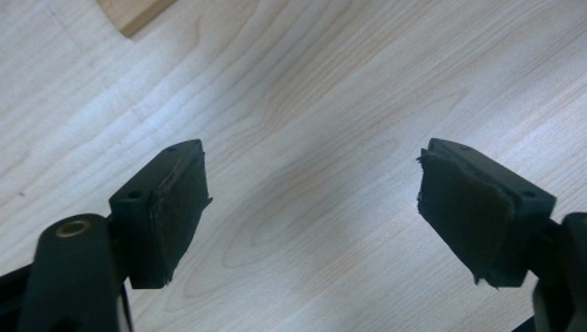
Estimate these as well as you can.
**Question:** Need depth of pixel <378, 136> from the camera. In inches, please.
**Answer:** approximately 7.0 in

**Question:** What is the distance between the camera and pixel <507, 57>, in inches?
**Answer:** approximately 7.0 in

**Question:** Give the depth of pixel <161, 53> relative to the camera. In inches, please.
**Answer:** approximately 7.2 in

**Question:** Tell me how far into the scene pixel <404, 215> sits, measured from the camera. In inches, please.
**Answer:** approximately 6.9 in

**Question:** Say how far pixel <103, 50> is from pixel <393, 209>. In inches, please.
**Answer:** approximately 7.9 in

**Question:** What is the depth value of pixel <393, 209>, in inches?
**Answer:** approximately 7.0 in

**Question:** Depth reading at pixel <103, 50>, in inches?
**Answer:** approximately 7.3 in

